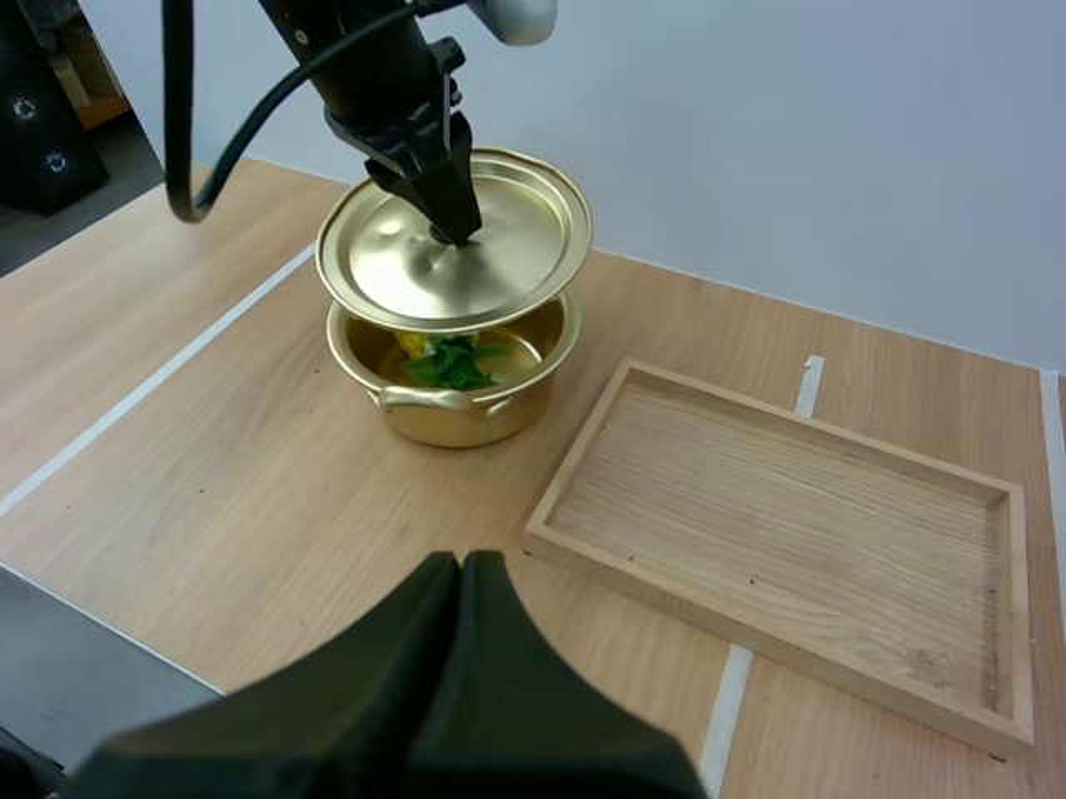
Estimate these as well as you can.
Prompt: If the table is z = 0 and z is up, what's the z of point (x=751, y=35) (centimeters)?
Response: Point (x=751, y=35) is 19.6cm above the table.

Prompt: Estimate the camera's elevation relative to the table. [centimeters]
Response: The lens's height over the table is 34.5cm.

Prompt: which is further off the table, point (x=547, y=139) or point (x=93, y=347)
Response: Of point (x=547, y=139) and point (x=93, y=347), point (x=547, y=139) is higher.

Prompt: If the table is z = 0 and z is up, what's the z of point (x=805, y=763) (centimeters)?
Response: Measured up from the table, point (x=805, y=763) is at 0.0cm.

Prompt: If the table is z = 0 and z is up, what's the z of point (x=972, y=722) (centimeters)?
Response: Measured up from the table, point (x=972, y=722) is at 2.2cm.

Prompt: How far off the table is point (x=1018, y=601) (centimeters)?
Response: Relative to the table, the height of point (x=1018, y=601) is 2.6cm.

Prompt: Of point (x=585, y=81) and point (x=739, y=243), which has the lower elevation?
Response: The one that's lower is point (x=739, y=243).

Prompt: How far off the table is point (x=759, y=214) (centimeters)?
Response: Point (x=759, y=214) is 7.2cm above the table.

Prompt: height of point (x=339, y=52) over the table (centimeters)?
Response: Point (x=339, y=52) is 24.4cm above the table.

